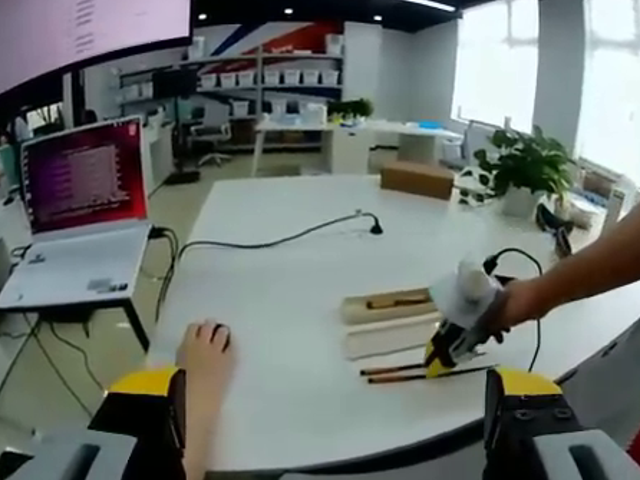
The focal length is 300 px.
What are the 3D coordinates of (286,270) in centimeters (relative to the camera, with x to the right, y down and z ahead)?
(-7.8, 6.9, 69.0)

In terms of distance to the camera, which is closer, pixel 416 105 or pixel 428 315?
pixel 428 315

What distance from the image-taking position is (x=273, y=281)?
2.138 feet

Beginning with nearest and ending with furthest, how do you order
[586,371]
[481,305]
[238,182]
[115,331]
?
[481,305] → [586,371] → [238,182] → [115,331]

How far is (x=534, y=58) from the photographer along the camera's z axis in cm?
229.3

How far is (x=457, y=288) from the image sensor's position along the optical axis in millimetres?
311

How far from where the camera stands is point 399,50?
17.323 feet

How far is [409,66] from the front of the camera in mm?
5447

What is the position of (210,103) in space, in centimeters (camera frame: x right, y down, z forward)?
(-212.7, -254.4, 508.2)

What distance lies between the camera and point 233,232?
0.849 m

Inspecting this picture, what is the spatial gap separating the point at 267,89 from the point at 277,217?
5209 millimetres

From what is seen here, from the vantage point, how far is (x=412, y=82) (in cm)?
556.7

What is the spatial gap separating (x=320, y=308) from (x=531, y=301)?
0.378 m

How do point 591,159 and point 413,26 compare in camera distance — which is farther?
point 413,26

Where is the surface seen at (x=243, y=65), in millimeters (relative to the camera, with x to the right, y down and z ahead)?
(-1595, -3434, 5176)

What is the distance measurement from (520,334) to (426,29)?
6.201 meters

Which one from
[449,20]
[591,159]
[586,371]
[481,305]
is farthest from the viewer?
[449,20]

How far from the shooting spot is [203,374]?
0.376m

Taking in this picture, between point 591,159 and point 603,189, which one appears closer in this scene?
point 603,189

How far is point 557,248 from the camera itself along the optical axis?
0.728 meters

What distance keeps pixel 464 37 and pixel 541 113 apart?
7.255 ft

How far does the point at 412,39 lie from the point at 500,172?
592.5cm

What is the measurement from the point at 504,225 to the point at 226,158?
460.5 centimetres
